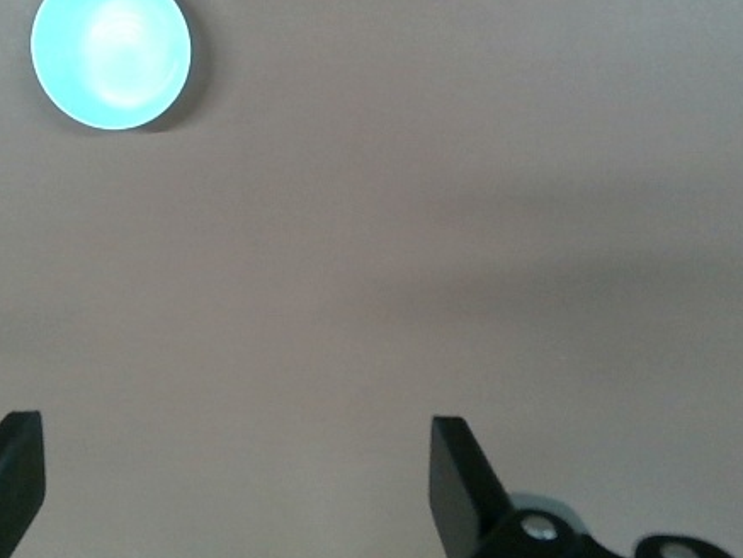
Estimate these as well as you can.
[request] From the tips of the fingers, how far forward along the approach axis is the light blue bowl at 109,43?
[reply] about 38.5 centimeters
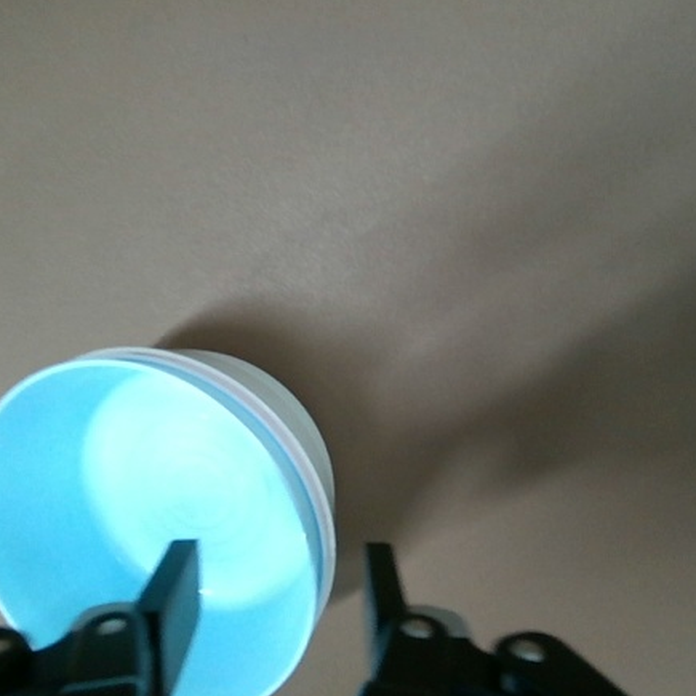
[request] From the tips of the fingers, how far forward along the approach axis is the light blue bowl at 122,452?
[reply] about 7.9 centimeters
